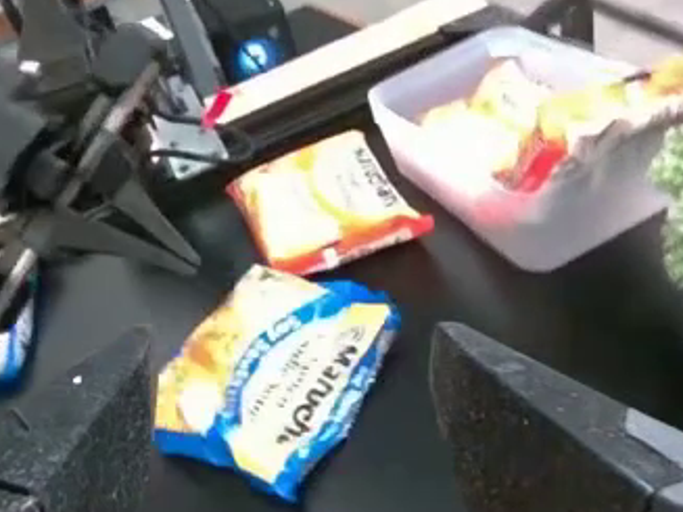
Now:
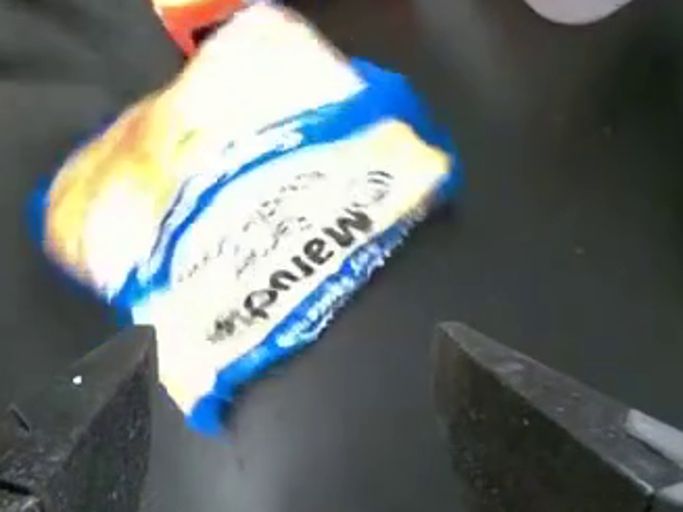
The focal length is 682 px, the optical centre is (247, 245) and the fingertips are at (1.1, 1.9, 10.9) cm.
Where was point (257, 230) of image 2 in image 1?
[291, 371]
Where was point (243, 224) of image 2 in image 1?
[282, 371]
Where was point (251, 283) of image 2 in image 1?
[294, 403]
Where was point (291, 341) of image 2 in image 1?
[328, 438]
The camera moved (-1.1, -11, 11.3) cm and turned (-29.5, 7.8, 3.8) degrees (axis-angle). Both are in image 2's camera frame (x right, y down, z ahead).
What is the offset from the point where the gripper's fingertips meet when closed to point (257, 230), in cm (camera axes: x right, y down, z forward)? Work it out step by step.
Match in image 1: (291, 371)
Lens distortion: small
Corrected for the turn = (291, 371) rotated by (29.5, -7.8, -3.8) degrees = (192, 9)
Disparity in y = 9 - 230 = -221 px
Pixels from centre = 9 - 245 = -236 px
Depth = (focal length * move down - pixels from centre * move ahead) / disparity = (682 * (-11) - (-236) * 11.3) / (-221) = (-7502 - (-2666.8)) / (-221) = -4835.2 / (-221) = 21.9 cm
Right of the camera = (x - centre x) * depth / focal length = (257 - 247) * 21.9 / 682 = 0.3 cm
Down from the camera = (y - centre y) * depth / focal length = (230 - 245) * 21.9 / 682 = -0.5 cm
From the fingertips = (right, down, depth) - fingertips = (0.3, -0.5, 21.9) - (1.1, 1.9, 10.9) = (-0.8, -2.4, 11.0) cm
Between the fingers? no
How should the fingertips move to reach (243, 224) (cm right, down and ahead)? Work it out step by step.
Match in image 1: (282, 371)
Lens distortion: small
Corrected for the turn = (282, 371) rotated by (29.5, -7.8, -3.8) degrees = (183, 10)
Disparity in y = 10 - 224 = -214 px
Pixels from centre = 10 - 245 = -235 px
Depth = (focal length * move down - pixels from centre * move ahead) / disparity = (682 * (-11) - (-235) * 11.3) / (-214) = (-7502 - (-2655.5)) / (-214) = -4846.5 / (-214) = 22.6 cm
Right of the camera = (x - centre x) * depth / focal length = (243 - 247) * 22.6 / 682 = -0.1 cm
Down from the camera = (y - centre y) * depth / focal length = (224 - 245) * 22.6 / 682 = -0.7 cm
From the fingertips = (right, down, depth) - fingertips = (-0.1, -0.7, 22.6) - (1.1, 1.9, 10.9) = (-1.2, -2.6, 11.7) cm
Between the fingers? no
